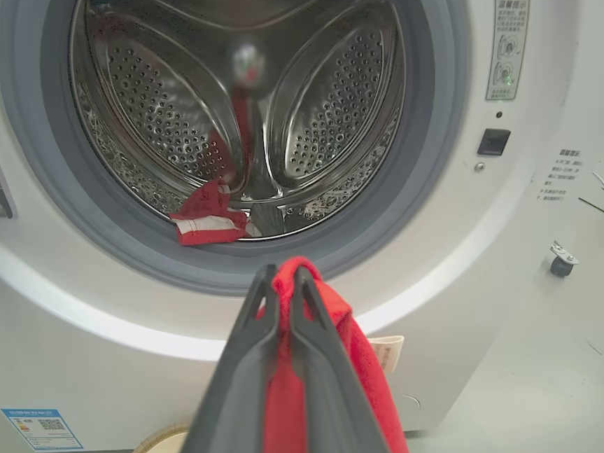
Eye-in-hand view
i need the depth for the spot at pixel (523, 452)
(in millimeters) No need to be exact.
approx. 508 mm

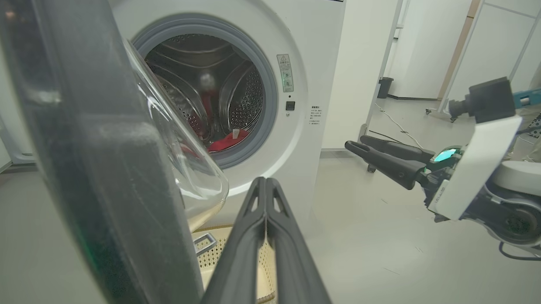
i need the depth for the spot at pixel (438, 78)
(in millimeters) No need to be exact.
approx. 2679 mm

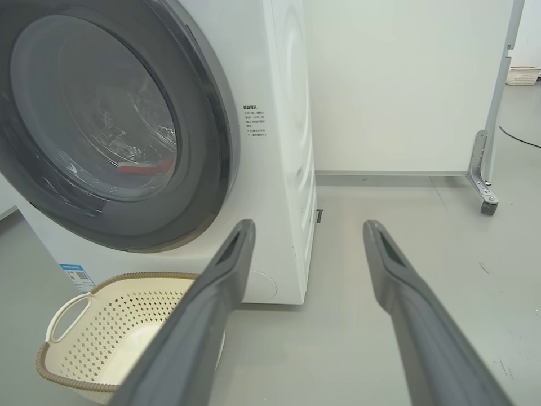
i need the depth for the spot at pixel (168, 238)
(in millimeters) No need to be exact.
approx. 487 mm

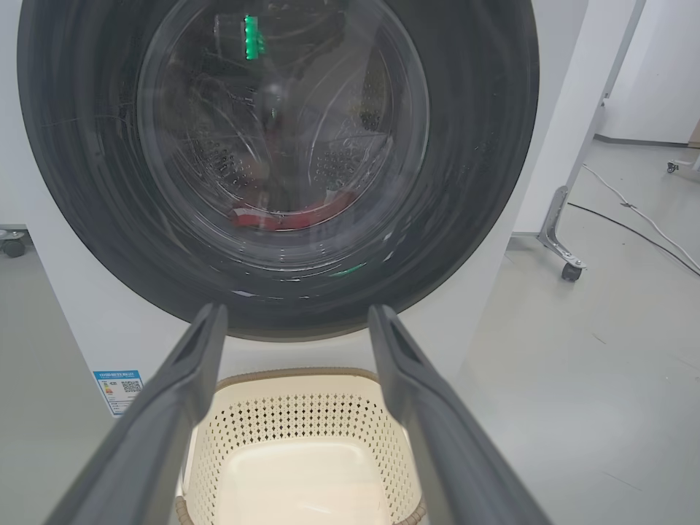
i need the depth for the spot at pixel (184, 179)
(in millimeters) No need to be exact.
approx. 365 mm

